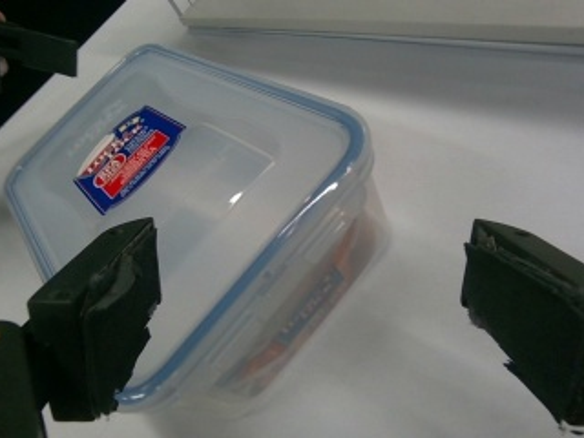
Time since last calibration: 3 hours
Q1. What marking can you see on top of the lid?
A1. There is a blue and red sticker with white lettering on it.

Q2. Checking: how far is the container seen at (192, 183) from my camera right now in inches?
A2. 5.8

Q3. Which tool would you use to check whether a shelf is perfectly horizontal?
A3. A spirit level.

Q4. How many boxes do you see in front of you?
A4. Just one.

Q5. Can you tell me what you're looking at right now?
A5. I see a clear plastic container with a blue-edged lid resting on a white surface, with dark gripper fingers at the edges of the view.

Q6. hey which is further back, the point at (154, 190) or the point at (347, 30)
A6. point at (347, 30)

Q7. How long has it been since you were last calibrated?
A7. It has been 3 hours since my last calibration.

